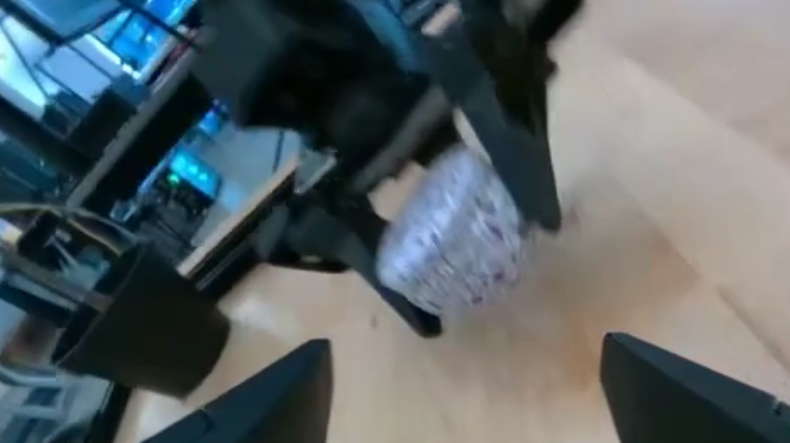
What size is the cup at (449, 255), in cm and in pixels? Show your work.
Real span ≈ 5.9 cm
Edges: (414, 305), (501, 182)
Span in pixels = sqrt((501 - 414)^2 + (305 - 182)^2) = 151 px
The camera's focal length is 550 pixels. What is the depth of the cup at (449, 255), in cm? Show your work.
Depth = focal length * real span / span in pixels = 550 * 5.9 / 151 = 21.5 cm
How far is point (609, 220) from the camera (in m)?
0.266
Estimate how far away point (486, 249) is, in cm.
20.5
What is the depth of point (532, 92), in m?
0.220
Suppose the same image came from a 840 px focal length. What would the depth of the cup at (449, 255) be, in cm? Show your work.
Depth = focal length * real span / span in pixels = 840 * 5.9 / 151 = 32.8 cm
